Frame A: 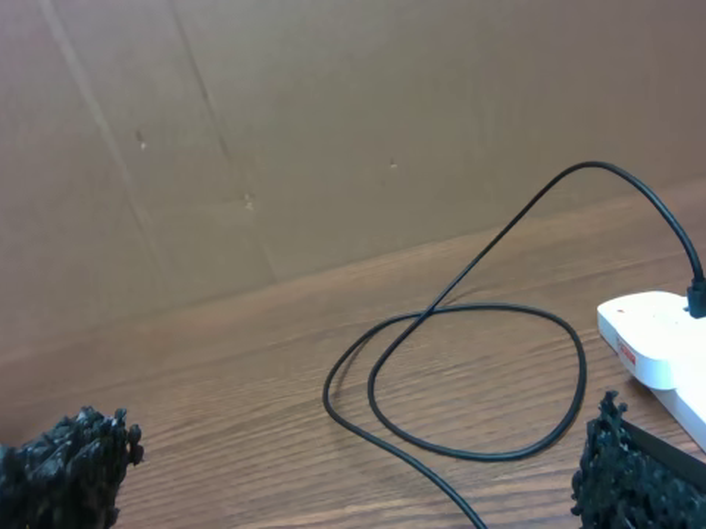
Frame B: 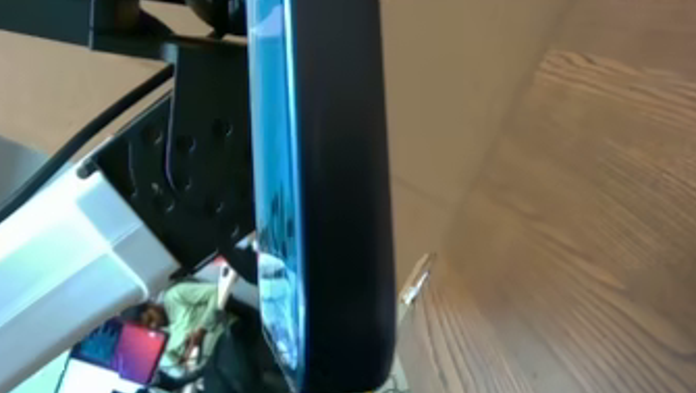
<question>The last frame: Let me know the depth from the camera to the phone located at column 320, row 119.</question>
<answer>49 millimeters</answer>
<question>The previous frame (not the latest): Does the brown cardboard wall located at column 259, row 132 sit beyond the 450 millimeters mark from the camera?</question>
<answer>yep</answer>
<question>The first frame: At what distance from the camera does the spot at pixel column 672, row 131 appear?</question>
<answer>568 millimeters</answer>
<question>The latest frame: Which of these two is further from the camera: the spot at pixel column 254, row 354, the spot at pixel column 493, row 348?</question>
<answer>the spot at pixel column 254, row 354</answer>
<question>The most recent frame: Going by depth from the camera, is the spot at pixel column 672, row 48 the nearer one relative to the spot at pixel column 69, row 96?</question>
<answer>yep</answer>
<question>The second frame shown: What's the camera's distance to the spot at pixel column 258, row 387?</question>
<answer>3221 millimeters</answer>
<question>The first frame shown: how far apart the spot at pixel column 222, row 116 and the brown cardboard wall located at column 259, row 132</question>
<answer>47 millimeters</answer>
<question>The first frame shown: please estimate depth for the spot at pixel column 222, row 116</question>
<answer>576 millimeters</answer>
